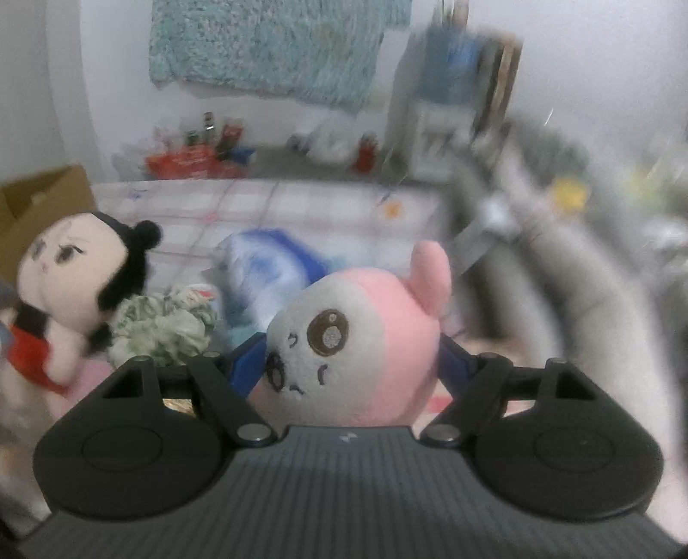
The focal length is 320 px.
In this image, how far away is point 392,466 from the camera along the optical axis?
0.049m

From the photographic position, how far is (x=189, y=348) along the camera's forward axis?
0.535 ft

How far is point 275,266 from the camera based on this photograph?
0.243 metres

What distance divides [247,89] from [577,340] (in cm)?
177.7

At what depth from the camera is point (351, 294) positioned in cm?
10.8

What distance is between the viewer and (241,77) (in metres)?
1.426

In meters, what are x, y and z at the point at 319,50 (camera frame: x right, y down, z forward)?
(-0.143, -1.065, 1.358)

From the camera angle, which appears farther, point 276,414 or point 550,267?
point 550,267

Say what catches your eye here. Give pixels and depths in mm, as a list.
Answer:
- pink-and-white plush toy (357,344): 99 mm

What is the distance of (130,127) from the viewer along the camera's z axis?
4.230ft

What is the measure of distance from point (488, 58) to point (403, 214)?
4.308 ft

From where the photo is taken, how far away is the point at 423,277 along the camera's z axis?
111 millimetres

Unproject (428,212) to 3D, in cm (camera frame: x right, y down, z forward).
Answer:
(11.3, -7.2, 44.4)

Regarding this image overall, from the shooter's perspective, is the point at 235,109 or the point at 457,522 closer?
the point at 457,522

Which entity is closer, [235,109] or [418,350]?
[418,350]

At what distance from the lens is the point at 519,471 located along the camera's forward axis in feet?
0.138

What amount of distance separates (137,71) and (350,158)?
1288 millimetres

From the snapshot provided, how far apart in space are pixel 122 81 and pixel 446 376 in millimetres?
1821
